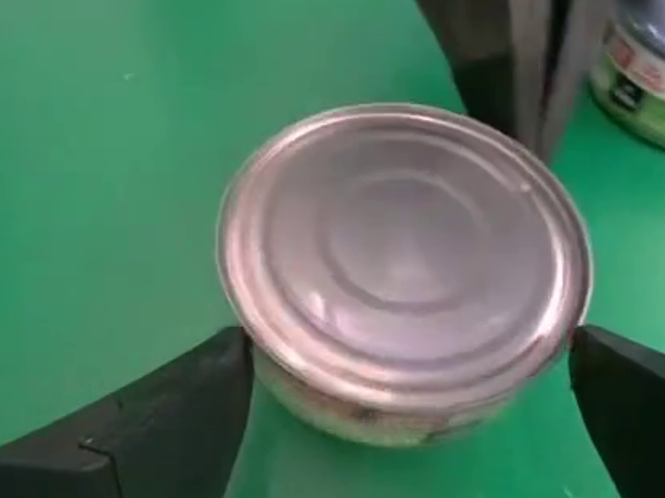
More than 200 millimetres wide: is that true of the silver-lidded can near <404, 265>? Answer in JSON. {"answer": false}
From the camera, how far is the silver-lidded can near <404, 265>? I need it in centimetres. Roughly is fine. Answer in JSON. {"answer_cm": 11}
